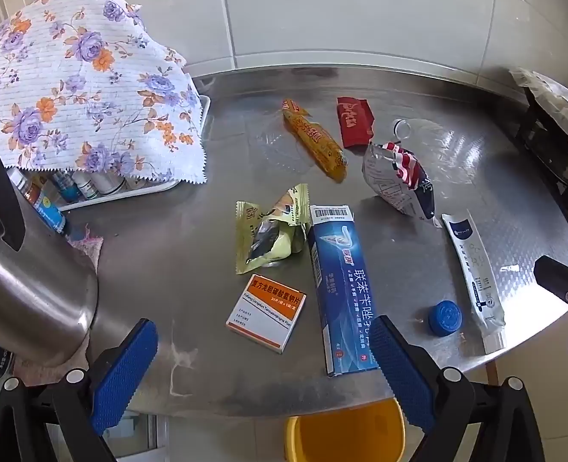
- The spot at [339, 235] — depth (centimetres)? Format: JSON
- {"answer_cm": 23.0}
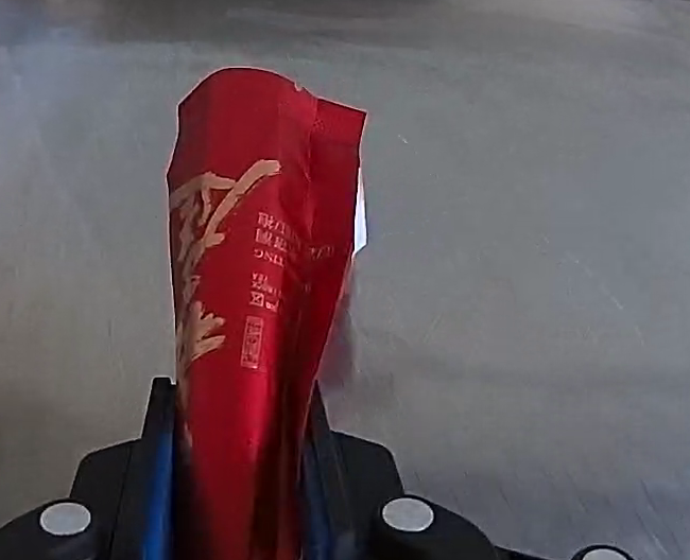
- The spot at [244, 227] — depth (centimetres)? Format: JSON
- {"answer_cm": 11.4}
